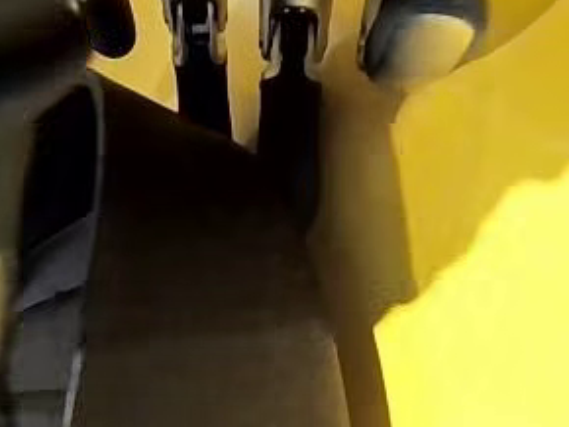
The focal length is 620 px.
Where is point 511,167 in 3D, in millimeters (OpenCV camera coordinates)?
(49, -10, 138)

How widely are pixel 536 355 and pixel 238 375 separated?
60 millimetres

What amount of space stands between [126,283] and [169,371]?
1.7cm

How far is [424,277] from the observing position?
0.14m

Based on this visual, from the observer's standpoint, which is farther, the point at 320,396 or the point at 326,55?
the point at 326,55

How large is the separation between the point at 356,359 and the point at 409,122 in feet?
0.19

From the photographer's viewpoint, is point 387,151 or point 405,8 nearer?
point 405,8

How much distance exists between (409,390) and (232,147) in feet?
0.21

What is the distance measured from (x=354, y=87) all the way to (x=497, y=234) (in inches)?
2.19

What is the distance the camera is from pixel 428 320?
0.14 m

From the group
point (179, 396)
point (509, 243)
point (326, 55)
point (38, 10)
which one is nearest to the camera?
point (38, 10)

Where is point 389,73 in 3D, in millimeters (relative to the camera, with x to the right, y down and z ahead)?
(21, -29, 126)

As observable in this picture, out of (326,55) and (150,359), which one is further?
(326,55)

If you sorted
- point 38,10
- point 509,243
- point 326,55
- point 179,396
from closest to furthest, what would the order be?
point 38,10
point 179,396
point 509,243
point 326,55

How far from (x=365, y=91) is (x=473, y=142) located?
34mm

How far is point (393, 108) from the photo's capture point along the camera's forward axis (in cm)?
15.8

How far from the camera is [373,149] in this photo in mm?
159

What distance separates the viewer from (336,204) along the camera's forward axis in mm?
162

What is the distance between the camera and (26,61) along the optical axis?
0.07 m

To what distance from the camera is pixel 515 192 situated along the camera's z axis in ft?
0.45

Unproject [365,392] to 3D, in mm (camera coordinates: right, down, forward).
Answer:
(18, 40, 145)

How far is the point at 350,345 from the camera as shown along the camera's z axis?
5.89 inches

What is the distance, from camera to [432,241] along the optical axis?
144 millimetres
